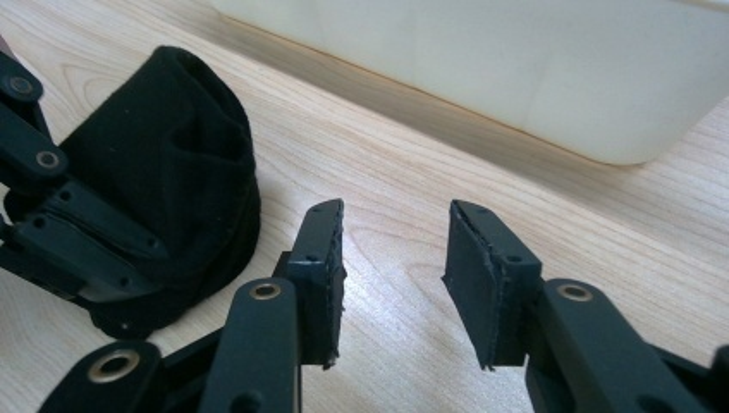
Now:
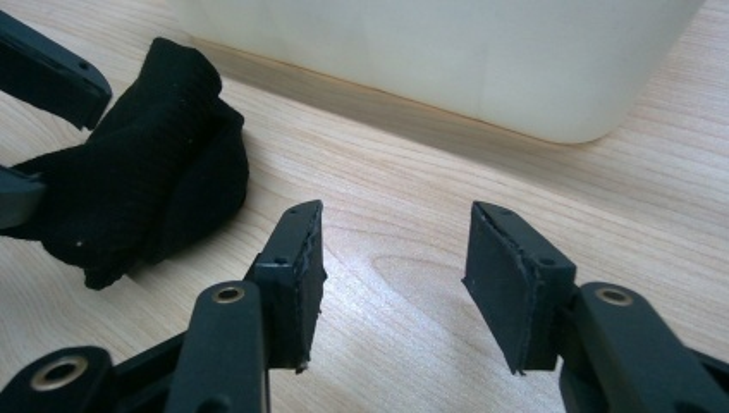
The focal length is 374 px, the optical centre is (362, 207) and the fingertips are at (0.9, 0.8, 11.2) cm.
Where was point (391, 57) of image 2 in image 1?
[440, 59]
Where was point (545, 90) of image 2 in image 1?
[603, 109]
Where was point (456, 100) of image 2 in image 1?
[502, 109]
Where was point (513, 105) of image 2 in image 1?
[563, 120]
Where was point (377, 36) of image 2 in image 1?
[429, 36]
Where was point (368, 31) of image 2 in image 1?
[421, 30]
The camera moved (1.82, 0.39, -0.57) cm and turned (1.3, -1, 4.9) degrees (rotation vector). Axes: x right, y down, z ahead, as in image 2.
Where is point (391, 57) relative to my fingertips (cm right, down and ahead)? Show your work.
In image 1: (440, 59)
Lens distortion: small
With the camera's turn undone = (440, 59) rotated by (-1.3, 1, -4.9) degrees = (434, 62)
Parallax in x = 434 − 391 = 43 px
Pixels from centre = 434 − 362 = 72 px
Depth = (focal length × move right − pixels from centre × move ahead) ÷ parallax = (374 × 1.82 − 72 × (-0.57)) ÷ 43 = (680.68 − (-41.04)) ÷ 43 = 721.72 ÷ 43 = 16.8 cm
Right of the camera = (x − centre x) × depth ÷ focal length = (391 − 362) × 16.8 ÷ 374 = 1.3 cm
Down from the camera = (y − centre y) × depth ÷ focal length = (57 − 207) × 16.8 ÷ 374 = -6.7 cm
Offset = (right, down, depth) − fingertips = (1.3, -6.7, 16.8) − (0.9, 0.8, 11.2) = (0.4, -7.5, 5.6) cm
Between the fingers? no
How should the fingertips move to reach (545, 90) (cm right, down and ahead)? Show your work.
In image 1: (603, 109)
Lens distortion: small
With the camera's turn undone = (603, 109) rotated by (-1.3, 1, -4.9) degrees = (602, 96)
Parallax in x = 602 − 545 = 57 px
Pixels from centre = 602 − 362 = 240 px
Depth = (focal length × move right − pixels from centre × move ahead) ÷ parallax = (374 × 1.82 − 240 × (-0.57)) ÷ 57 = (680.68 − (-136.8)) ÷ 57 = 817.48 ÷ 57 = 14.3 cm
Right of the camera = (x − centre x) × depth ÷ focal length = (545 − 362) × 14.3 ÷ 374 = 7.0 cm
Down from the camera = (y − centre y) × depth ÷ focal length = (90 − 207) × 14.3 ÷ 374 = -4.5 cm
Offset = (right, down, depth) − fingertips = (7.0, -4.5, 14.3) − (0.9, 0.8, 11.2) = (6.1, -5.3, 3.1) cm
Between the fingers? no
